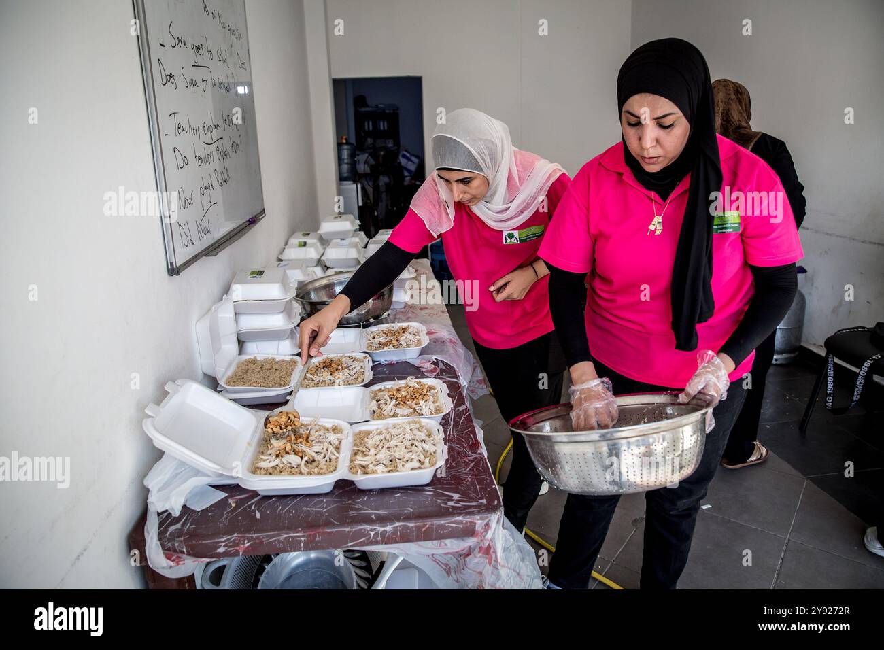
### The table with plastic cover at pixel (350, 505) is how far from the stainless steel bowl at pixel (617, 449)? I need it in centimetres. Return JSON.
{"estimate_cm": 54}

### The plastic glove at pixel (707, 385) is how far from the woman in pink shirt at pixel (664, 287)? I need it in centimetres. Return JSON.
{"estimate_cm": 25}

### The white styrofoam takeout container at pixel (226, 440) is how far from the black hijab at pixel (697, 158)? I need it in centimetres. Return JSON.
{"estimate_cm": 116}

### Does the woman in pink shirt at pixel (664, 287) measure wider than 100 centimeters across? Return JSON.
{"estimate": false}

